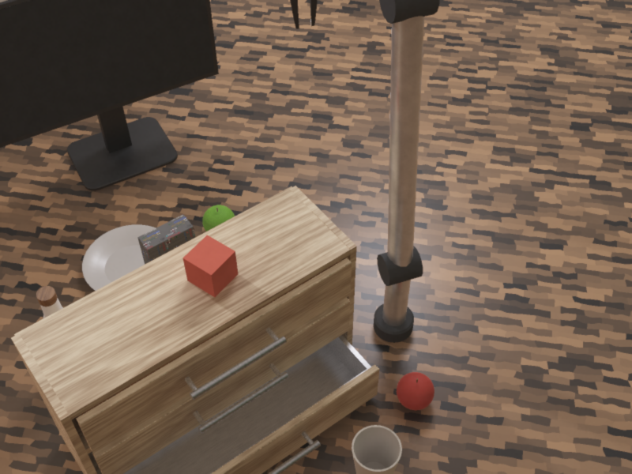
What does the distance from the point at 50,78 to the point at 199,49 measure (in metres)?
0.322

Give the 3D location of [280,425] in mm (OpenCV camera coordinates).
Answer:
(-62, 327, 1439)

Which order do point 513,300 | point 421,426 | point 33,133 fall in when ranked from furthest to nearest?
point 33,133 > point 513,300 > point 421,426

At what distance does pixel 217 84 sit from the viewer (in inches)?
81.27

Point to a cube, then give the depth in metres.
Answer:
(210, 265), 1.209 metres

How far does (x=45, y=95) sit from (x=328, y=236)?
29.23 inches

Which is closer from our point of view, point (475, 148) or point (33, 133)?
point (33, 133)

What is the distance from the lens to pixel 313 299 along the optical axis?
51.17 inches

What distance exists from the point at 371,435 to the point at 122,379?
432mm

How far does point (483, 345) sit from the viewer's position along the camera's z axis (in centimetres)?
156.0

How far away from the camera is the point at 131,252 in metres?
1.709

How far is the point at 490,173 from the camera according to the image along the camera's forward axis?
6.084ft

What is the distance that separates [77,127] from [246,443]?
0.934 metres

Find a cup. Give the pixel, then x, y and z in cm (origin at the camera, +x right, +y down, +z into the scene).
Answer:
[376, 450], at (10.1, 35.6, 138.3)

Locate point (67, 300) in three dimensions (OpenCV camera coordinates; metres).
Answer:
(-0.490, 0.125, 1.635)

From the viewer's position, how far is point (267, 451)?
134.1cm

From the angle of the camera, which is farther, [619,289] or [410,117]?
[619,289]

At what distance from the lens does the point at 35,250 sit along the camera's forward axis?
1720 mm

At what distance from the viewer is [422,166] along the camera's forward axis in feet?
6.138
